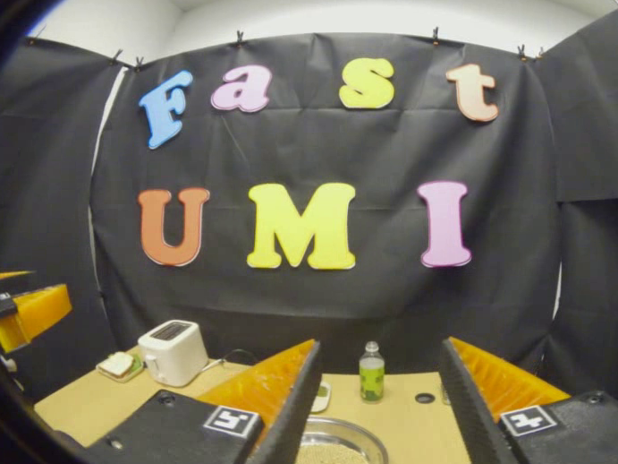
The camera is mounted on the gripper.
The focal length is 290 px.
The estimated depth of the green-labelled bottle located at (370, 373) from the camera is 0.598 meters.
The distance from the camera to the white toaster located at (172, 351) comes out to 0.672 meters.
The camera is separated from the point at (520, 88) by 0.751 meters.
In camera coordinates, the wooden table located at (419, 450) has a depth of 0.400 meters.
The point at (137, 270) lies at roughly 1.008 meters from the camera.
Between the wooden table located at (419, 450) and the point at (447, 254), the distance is 0.663 meters.
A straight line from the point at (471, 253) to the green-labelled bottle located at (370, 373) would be 0.545 meters long.
